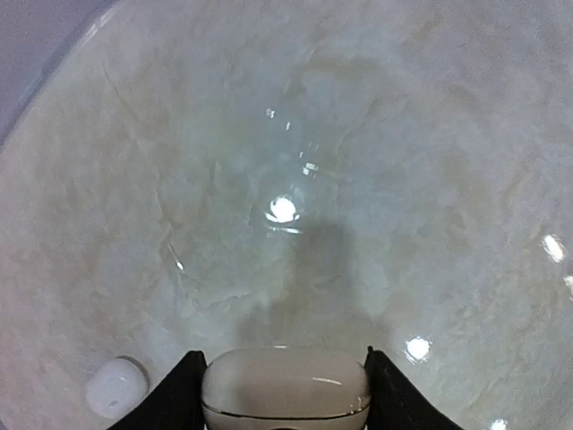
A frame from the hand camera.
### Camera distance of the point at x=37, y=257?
214 mm

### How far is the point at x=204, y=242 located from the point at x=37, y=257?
173 mm

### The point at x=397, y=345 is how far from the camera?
195 mm

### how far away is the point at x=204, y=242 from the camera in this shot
206 mm

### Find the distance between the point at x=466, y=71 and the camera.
204 mm

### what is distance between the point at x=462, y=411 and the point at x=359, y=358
114 mm

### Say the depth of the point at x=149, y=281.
207 mm

